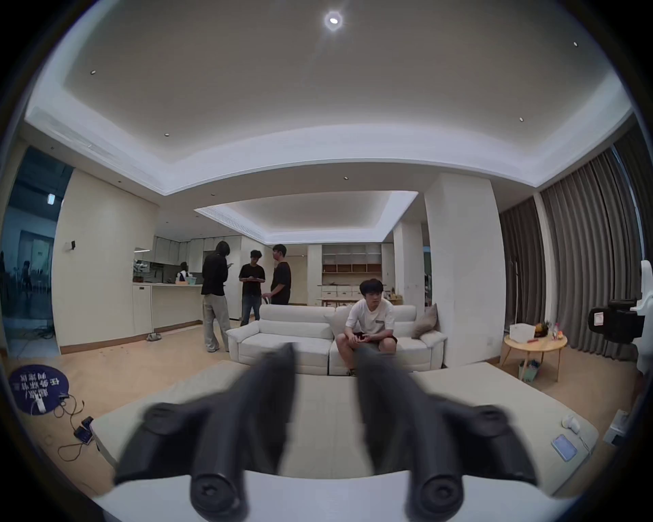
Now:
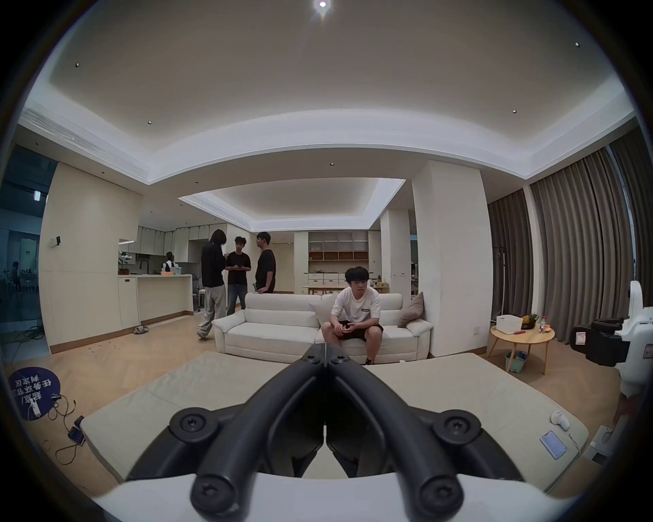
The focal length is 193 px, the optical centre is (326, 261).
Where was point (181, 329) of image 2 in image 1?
[195, 337]
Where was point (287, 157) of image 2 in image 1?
[302, 172]
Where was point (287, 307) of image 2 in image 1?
[302, 318]
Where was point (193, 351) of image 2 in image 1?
[206, 359]
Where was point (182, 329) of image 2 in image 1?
[195, 338]
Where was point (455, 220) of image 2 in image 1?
[467, 231]
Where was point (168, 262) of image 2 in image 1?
[183, 272]
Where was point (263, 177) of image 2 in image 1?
[279, 190]
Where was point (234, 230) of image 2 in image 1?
[249, 242]
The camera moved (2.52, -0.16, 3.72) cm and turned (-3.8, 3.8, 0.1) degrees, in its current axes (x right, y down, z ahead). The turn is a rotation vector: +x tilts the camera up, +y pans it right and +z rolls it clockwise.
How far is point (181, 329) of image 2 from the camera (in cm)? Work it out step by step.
Same point in image 1: (195, 337)
Lens distortion: too large to triangulate
Estimated depth ~ 279.0 cm
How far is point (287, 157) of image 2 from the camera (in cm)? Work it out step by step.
Same point in image 1: (302, 172)
Lens distortion: too large to triangulate
Estimated depth ~ 198.8 cm
